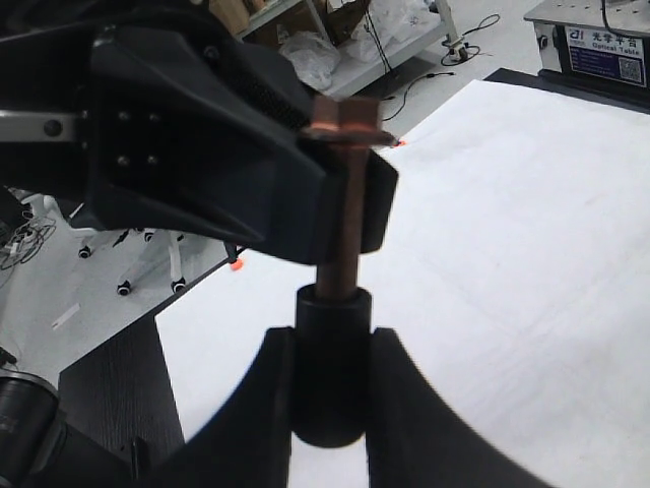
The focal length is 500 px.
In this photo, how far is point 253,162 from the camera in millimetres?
113

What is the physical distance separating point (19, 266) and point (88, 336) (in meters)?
1.49

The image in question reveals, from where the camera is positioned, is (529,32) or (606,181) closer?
(606,181)

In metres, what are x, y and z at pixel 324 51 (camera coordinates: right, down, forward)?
(-0.032, -0.922, 2.685)

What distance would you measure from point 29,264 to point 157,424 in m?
3.30

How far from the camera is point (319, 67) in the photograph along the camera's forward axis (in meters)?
2.59

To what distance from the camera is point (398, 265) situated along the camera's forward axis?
54.9 cm

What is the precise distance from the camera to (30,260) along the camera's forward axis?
3364mm

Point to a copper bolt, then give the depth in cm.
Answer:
(351,203), 10.5 cm

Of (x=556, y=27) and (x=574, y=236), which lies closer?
(x=574, y=236)

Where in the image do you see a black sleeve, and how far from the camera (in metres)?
[333, 366], 0.107 metres

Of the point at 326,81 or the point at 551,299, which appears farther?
the point at 326,81

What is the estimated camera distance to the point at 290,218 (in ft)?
0.36

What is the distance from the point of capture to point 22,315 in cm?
278.7

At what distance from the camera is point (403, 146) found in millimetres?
724

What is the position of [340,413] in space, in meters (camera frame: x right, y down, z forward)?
(0.002, 0.041, 0.108)

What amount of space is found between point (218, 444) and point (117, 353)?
27.09 inches

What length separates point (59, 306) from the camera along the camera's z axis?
2.65 metres

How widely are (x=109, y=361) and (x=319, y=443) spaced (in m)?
0.66
